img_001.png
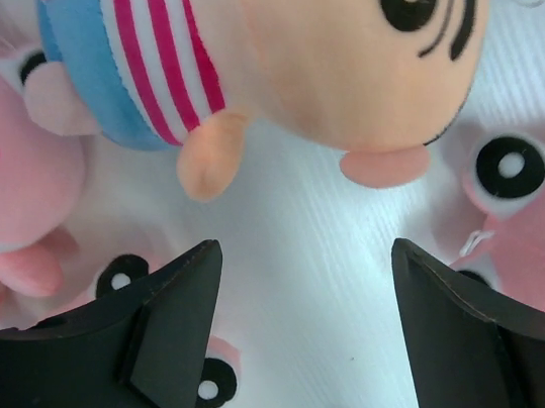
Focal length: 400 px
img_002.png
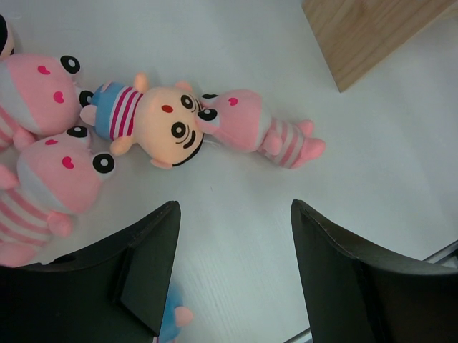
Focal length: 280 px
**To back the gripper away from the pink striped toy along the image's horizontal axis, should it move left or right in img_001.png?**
left

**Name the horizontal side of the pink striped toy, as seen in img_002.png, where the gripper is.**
right

